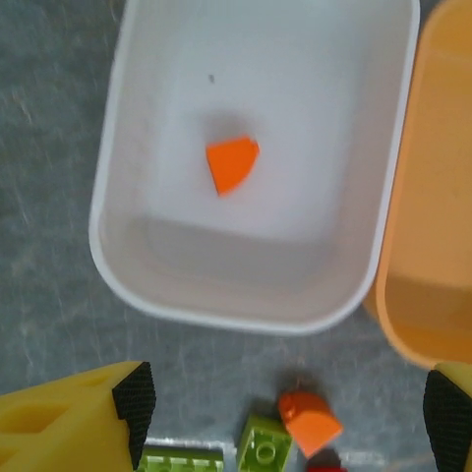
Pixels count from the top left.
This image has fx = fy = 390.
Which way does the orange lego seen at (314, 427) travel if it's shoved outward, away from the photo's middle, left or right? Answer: right
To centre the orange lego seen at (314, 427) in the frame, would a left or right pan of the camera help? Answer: right
